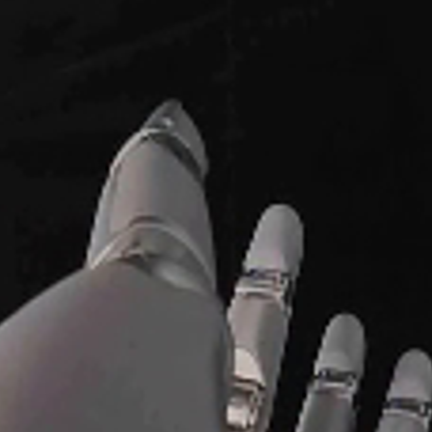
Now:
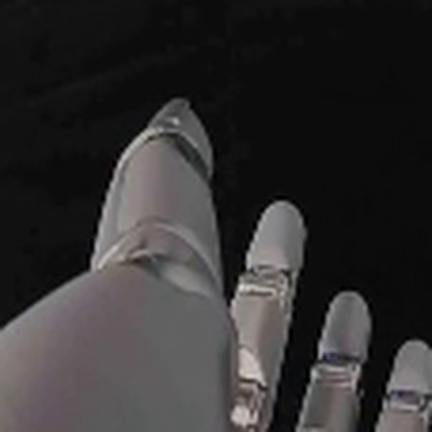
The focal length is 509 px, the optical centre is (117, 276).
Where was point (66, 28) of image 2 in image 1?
[61, 10]
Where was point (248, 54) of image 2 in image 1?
[244, 28]
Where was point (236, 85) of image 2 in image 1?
[233, 58]
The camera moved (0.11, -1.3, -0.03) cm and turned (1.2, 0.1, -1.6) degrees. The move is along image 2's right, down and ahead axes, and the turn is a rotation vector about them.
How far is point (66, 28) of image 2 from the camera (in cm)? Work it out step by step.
In image 1: (61, 10)
Lens distortion: too large to triangulate
Estimated depth ≈ 104.1 cm
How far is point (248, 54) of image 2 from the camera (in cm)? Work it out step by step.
In image 1: (244, 28)
Lens distortion: too large to triangulate
Estimated depth ≈ 80.6 cm
